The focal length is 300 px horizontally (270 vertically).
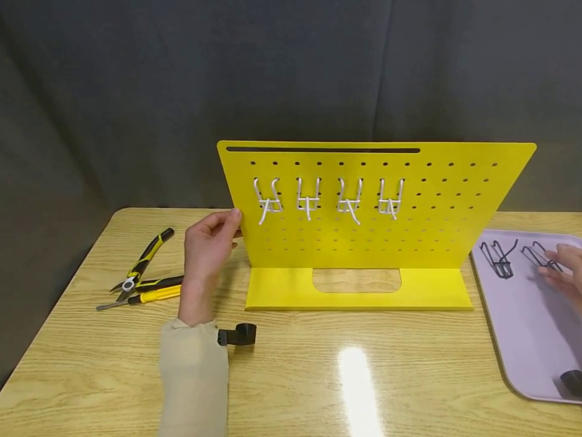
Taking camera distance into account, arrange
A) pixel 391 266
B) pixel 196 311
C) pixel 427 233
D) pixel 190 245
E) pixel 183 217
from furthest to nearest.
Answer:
pixel 183 217 → pixel 391 266 → pixel 427 233 → pixel 190 245 → pixel 196 311

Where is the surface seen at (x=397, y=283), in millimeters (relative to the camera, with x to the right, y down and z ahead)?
(176, 119, 488)

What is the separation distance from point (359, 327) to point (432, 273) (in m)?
0.164

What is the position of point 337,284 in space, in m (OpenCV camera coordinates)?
(0.077, 0.120, 0.495)

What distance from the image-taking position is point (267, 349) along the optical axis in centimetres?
43.9

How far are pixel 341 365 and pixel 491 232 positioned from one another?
0.380 meters

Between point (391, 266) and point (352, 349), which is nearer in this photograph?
point (352, 349)

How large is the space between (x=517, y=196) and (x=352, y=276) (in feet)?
1.186

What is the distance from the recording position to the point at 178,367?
0.332m

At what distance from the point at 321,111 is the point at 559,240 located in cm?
50.0

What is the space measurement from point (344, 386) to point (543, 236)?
464 millimetres

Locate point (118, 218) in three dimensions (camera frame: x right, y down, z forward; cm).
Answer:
(-33.5, 0.0, 63.5)

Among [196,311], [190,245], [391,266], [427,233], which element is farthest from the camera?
[391,266]

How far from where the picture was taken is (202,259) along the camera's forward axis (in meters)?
0.378

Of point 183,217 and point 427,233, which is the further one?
point 183,217

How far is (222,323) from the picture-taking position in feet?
1.536

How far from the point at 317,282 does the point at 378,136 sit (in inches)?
10.81

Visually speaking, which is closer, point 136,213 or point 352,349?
point 352,349

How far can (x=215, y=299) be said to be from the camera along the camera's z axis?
0.498 m

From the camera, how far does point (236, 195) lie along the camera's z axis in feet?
1.324

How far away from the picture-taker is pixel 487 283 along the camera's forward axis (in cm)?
47.0

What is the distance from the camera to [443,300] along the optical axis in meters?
0.460

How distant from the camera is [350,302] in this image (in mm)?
471
